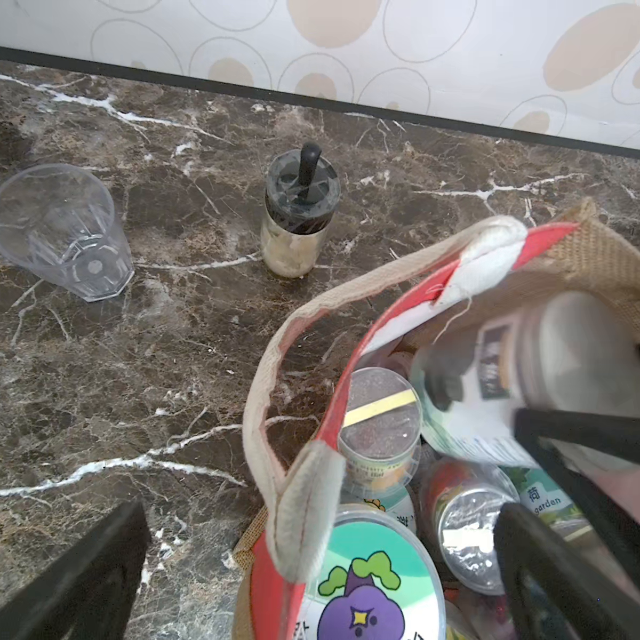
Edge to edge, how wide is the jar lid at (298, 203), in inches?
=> 2.5 in.
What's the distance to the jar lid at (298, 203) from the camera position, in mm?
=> 287 mm.
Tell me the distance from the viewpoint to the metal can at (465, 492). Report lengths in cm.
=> 23.5 cm.
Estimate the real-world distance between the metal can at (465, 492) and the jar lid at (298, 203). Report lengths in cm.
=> 22.9 cm.
